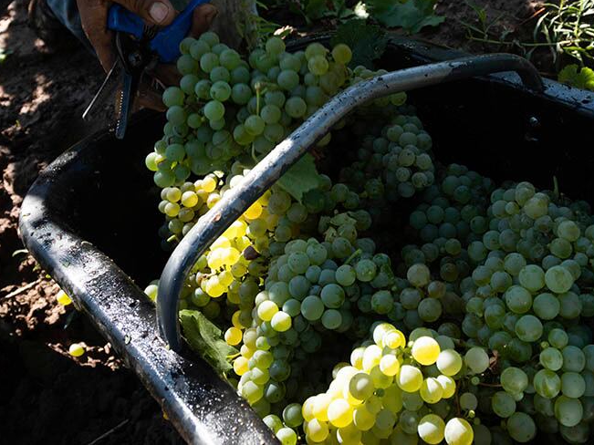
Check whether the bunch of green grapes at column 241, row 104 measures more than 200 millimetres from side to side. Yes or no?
No.
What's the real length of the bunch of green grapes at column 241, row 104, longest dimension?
It comes to about 17.1 centimetres.
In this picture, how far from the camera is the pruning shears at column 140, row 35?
It's 69.7 centimetres away.
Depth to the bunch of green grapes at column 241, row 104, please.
Looks like 65.3 centimetres.
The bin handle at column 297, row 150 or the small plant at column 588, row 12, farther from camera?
The more distant is the small plant.
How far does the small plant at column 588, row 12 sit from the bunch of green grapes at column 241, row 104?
roughly 53.5 centimetres
